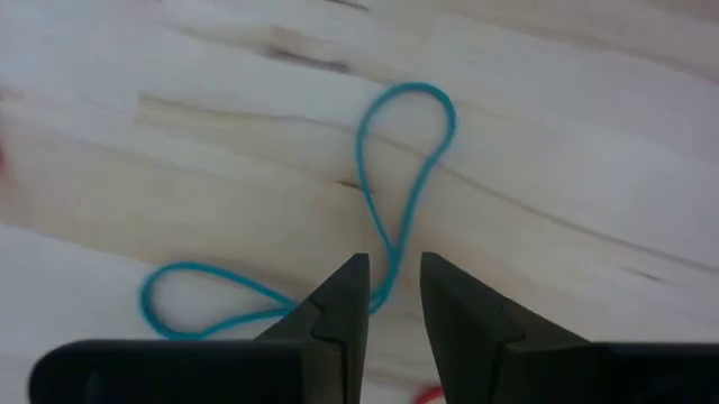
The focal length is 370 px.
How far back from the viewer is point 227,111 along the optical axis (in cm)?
12.0

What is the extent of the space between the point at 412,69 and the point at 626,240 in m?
0.096

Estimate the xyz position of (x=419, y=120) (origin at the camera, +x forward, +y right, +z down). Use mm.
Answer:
(122, 20, -28)

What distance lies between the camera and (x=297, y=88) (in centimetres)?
12.0

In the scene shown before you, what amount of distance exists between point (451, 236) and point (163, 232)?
9.8 cm

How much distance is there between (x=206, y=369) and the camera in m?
0.036

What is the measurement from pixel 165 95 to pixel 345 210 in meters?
0.070

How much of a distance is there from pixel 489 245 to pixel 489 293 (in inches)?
2.06

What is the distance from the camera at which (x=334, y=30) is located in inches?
4.68

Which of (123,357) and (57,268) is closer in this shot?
(123,357)

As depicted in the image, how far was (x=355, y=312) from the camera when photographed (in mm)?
71

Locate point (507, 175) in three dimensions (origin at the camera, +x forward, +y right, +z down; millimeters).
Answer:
(125, 50, -10)

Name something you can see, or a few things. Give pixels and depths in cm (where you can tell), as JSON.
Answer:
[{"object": "desk", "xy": [584, 135], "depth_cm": 12.4}, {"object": "blue band", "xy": [388, 213]}]

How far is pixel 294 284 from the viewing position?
4.95 inches

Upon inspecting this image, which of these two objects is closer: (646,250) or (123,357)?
(123,357)

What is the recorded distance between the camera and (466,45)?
120 mm

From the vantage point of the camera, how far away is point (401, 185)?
124 millimetres
